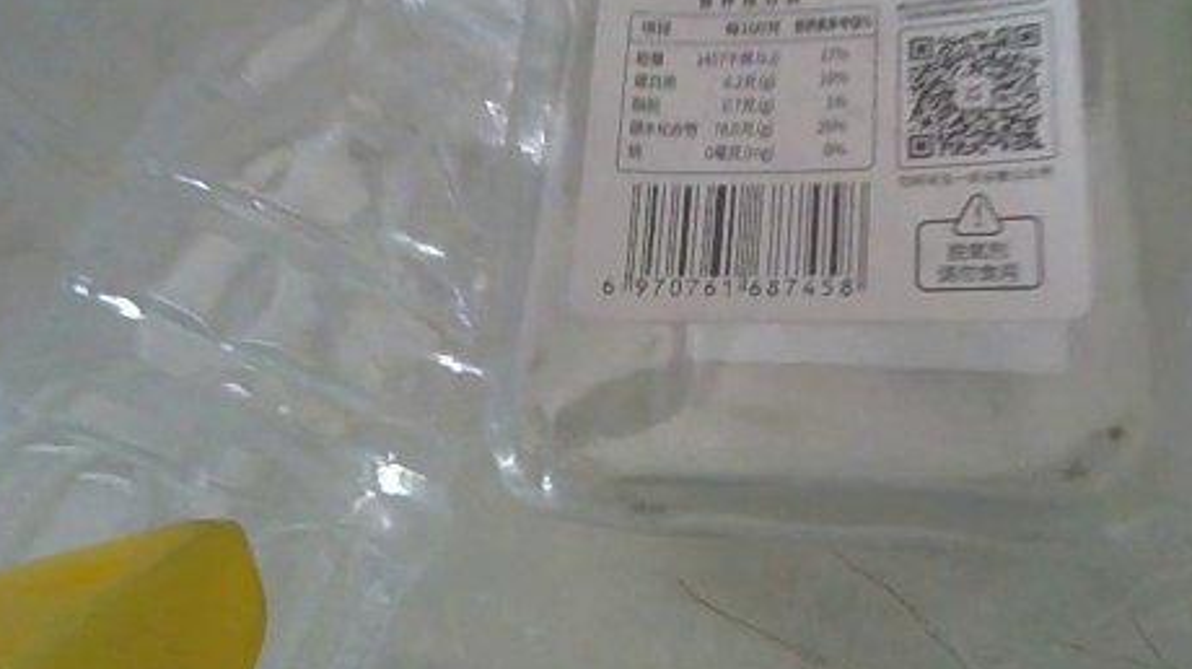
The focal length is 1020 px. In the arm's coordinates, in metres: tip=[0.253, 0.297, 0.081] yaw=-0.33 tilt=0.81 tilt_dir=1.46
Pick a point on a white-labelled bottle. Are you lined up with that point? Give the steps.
White-labelled bottle: pixel (838, 79)
Spot straight below the gripper: (858, 553)
Offset right in the image ≈ 0.007 m
Offset up in the image ≈ 0.055 m
Image right, in the arm's axes = (cos(yaw), sin(yaw)) = (cos(-0.33), sin(-0.33)) = (0.946, -0.324)
Image up, in the arm's axes = (-sin(yaw), cos(yaw)) = (0.324, 0.946)
Move = offset right × image right + offset up × image up = 0.007 × (0.946, -0.324) + 0.055 × (0.324, 0.946) = (0.024, 0.050) m
New position = tip + move = (0.253, 0.297) + (0.024, 0.050) = (0.277, 0.347) m
Distance to move = √(0.024² + 0.050²) = 0.055 m
Lined up (within 0.02 m)? 0.055 ≥ 0.02, so no
